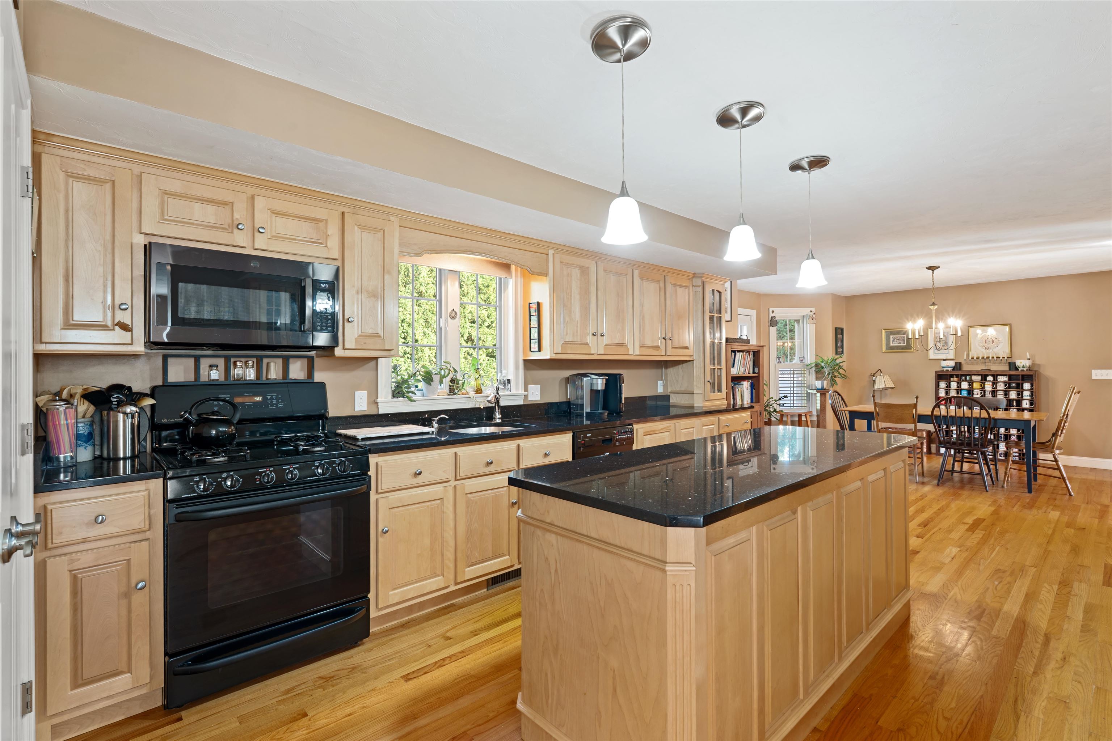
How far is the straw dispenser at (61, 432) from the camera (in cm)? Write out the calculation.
Opposite edges: (59, 398), (59, 466)
True size ≈ 25.3 cm
Apparent size = 466 - 398 = 68 px
Focal length ≈ 520 px
Distance = focal length × true size / apparent size = 520 × 25.3 / 68 = 193.5 cm
